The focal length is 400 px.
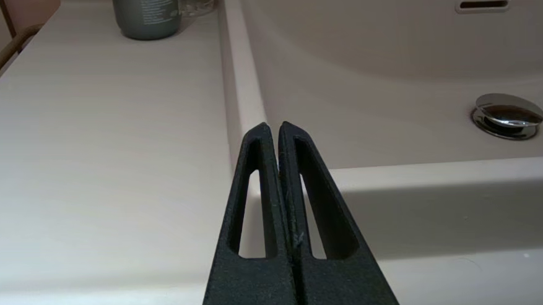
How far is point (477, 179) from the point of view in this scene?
0.609 feet

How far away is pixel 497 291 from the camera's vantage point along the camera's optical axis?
0.700 feet

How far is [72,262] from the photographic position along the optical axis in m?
0.219

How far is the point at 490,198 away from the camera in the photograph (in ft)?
0.636

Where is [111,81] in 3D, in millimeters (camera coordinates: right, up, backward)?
(-155, 69, -378)

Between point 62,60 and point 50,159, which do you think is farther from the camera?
point 62,60

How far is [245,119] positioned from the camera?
0.207m

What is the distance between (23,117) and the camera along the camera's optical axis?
32.7cm

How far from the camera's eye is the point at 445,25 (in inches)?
19.59

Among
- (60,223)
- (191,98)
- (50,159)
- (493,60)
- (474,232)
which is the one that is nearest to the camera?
(474,232)

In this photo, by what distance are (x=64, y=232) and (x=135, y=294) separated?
0.070m

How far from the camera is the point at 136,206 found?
0.843 feet

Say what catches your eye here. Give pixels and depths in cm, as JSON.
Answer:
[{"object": "counter", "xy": [58, 143], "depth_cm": 30.3}, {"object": "drain plug", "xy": [508, 115], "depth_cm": 45.1}]

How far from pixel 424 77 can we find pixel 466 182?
1.196 feet

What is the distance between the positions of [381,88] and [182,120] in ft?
0.892

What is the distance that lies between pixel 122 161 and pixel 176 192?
0.054 m

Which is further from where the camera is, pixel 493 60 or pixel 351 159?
pixel 493 60

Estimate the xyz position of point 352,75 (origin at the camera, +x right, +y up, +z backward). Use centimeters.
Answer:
(9.8, 9.4, -50.2)
